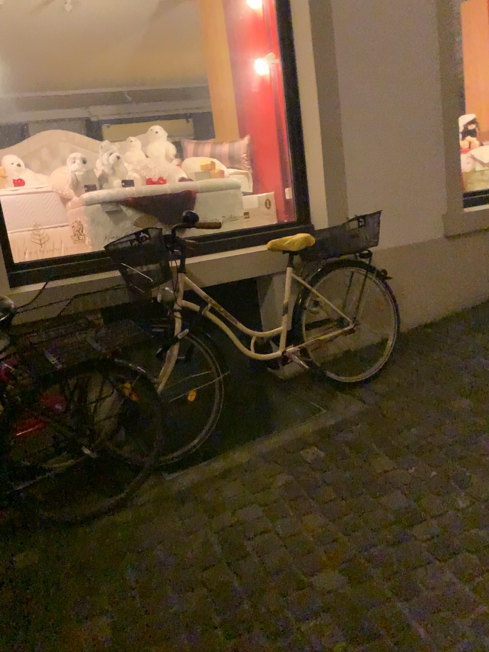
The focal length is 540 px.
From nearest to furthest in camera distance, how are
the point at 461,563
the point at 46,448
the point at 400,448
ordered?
1. the point at 461,563
2. the point at 46,448
3. the point at 400,448

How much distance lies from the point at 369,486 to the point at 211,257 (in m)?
1.46

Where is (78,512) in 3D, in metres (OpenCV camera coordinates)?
(-0.68, 0.80, 2.23)

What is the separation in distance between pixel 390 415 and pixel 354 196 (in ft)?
4.65

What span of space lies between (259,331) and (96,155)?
4.35 feet

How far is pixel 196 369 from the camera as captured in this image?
304 cm

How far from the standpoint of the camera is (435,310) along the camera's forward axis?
384 cm

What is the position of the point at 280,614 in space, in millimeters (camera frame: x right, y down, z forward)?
(111, 893, 1633)

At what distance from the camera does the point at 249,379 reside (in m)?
3.32

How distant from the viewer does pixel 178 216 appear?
313 centimetres

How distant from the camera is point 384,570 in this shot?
5.69 feet

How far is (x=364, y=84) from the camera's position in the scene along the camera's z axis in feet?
10.8

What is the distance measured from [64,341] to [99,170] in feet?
4.26

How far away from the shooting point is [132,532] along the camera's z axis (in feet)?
6.91

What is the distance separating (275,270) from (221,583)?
1.70 metres

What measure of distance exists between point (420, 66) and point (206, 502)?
2961 mm

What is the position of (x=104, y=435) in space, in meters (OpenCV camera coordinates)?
(-0.57, 0.48, 2.22)

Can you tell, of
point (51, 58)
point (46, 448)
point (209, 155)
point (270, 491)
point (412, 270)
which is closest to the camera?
point (46, 448)

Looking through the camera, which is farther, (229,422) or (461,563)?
(229,422)

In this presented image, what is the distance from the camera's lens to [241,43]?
369 centimetres

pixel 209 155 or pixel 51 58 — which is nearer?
pixel 51 58

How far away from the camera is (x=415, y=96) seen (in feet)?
11.4

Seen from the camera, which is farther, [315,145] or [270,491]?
[315,145]
